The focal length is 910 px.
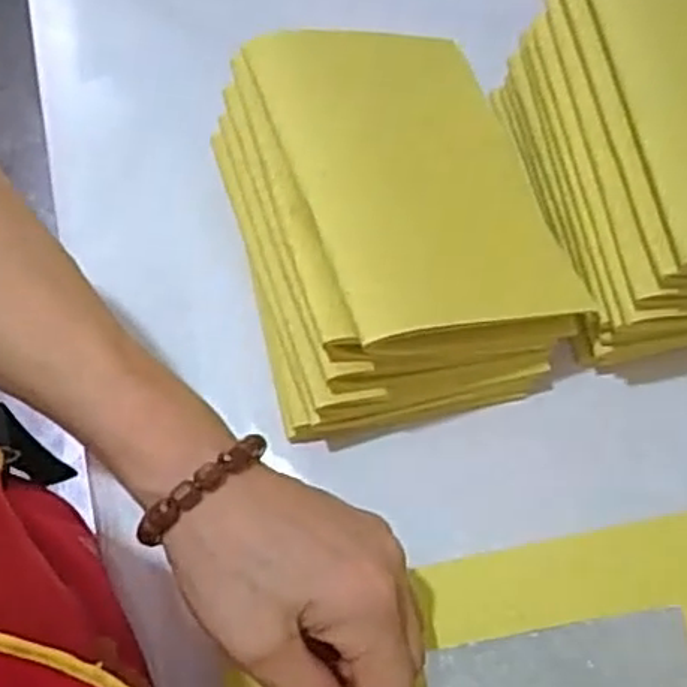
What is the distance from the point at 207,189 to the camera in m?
0.524

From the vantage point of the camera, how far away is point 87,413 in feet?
0.960

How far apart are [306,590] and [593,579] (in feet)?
0.462

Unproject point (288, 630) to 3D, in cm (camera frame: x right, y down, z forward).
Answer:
(-1.7, 9.0, 27.9)

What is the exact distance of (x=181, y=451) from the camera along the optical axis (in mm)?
292

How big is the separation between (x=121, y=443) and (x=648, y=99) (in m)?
0.261

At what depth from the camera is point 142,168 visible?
0.519 m

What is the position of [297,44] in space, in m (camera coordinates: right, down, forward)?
(-0.021, -0.134, 0.417)

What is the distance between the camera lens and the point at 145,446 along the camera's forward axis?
11.41 inches

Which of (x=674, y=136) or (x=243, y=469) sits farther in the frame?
(x=674, y=136)

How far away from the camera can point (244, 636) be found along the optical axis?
27.6 centimetres

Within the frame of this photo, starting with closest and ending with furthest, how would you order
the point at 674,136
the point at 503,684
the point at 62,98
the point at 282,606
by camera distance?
the point at 282,606 < the point at 503,684 < the point at 674,136 < the point at 62,98

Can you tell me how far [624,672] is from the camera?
0.350m

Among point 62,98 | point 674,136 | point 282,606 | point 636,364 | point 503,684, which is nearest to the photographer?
point 282,606

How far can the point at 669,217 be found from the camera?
368 millimetres

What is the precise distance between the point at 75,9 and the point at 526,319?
0.321m

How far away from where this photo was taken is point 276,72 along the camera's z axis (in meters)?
0.412

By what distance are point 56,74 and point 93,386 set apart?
27.2 centimetres

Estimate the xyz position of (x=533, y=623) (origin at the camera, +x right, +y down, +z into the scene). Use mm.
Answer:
(75, 110, 356)

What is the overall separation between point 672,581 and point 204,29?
377 mm

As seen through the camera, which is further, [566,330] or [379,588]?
[566,330]

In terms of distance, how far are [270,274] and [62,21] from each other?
220 millimetres

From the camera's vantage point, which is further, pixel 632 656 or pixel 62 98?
pixel 62 98
